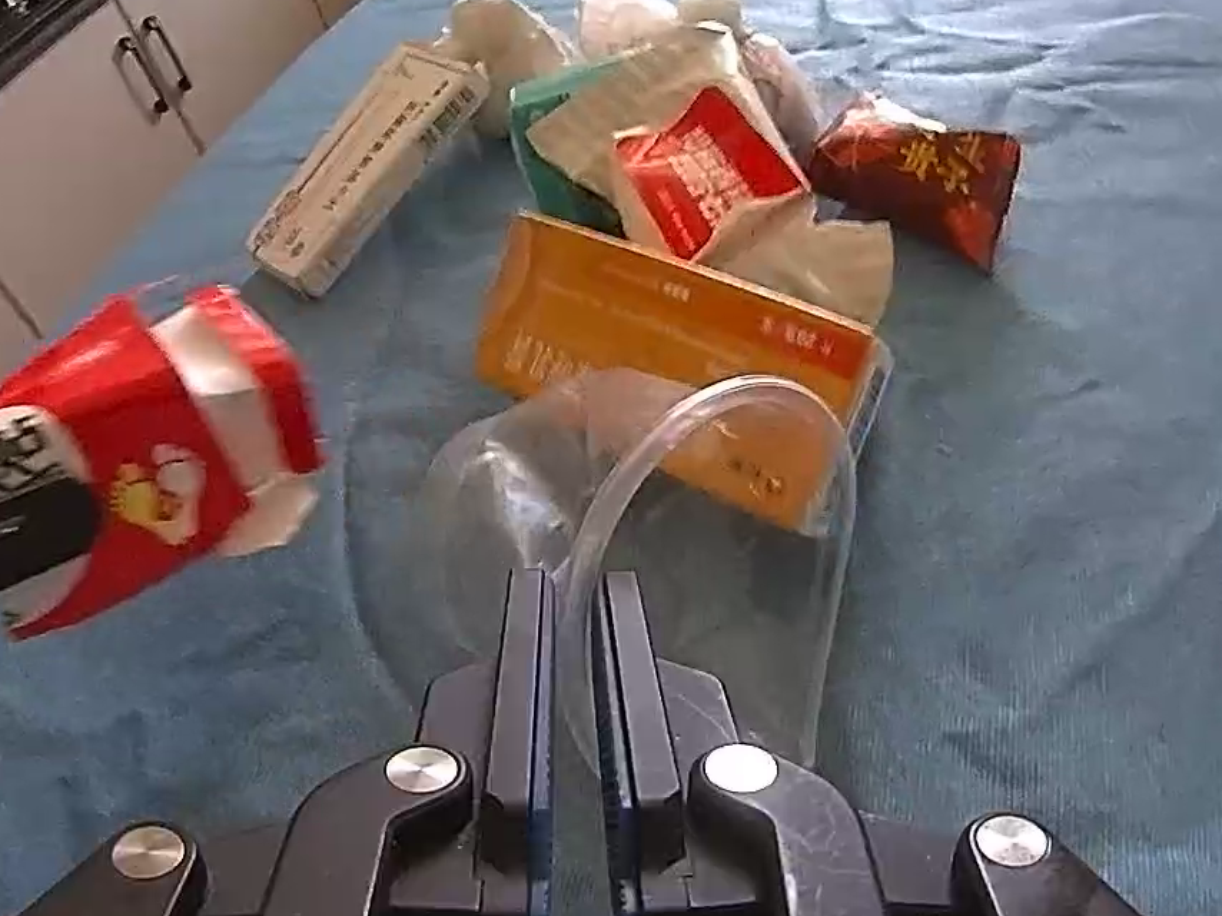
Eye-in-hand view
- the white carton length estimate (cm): 11.2
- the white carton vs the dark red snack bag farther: white carton
